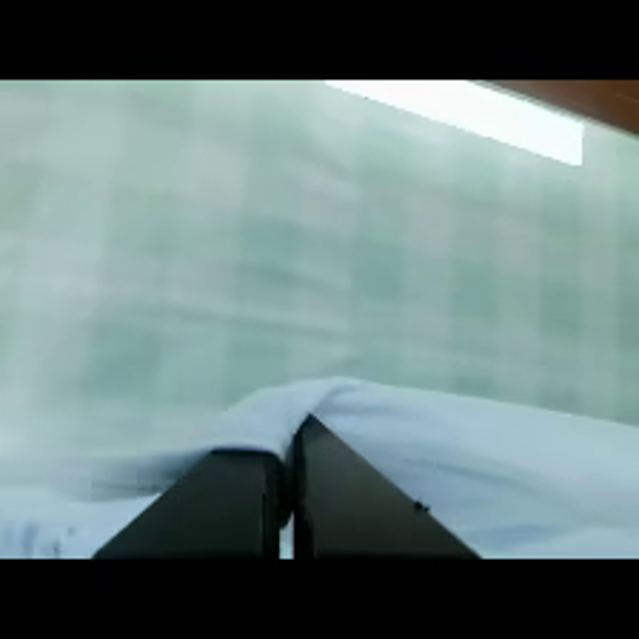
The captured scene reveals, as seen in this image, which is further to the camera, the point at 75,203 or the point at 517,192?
the point at 517,192

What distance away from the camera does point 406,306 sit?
44.4 centimetres

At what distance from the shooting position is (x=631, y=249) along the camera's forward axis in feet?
1.674

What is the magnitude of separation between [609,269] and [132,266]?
0.340m

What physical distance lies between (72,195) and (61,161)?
0.063 feet

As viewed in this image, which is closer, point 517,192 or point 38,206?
point 38,206

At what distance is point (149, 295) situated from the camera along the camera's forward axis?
1.245 feet

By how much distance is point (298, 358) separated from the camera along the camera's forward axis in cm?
40.5

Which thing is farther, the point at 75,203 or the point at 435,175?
the point at 435,175

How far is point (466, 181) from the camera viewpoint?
463 millimetres

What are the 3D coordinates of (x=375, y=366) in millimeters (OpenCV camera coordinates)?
(48, 22, 423)

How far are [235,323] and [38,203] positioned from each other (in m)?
0.123

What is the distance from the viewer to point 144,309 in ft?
1.236

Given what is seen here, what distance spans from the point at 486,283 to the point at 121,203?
0.250 meters

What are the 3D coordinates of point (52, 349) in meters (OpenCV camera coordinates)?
(-0.126, 0.010, 0.352)

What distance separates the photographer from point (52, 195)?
36.2cm

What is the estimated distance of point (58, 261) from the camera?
1.177ft

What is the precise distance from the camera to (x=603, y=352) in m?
0.487

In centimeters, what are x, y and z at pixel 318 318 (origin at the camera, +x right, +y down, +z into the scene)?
(1.2, -0.8, 41.8)

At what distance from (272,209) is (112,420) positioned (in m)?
0.153

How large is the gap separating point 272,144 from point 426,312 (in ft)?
0.480
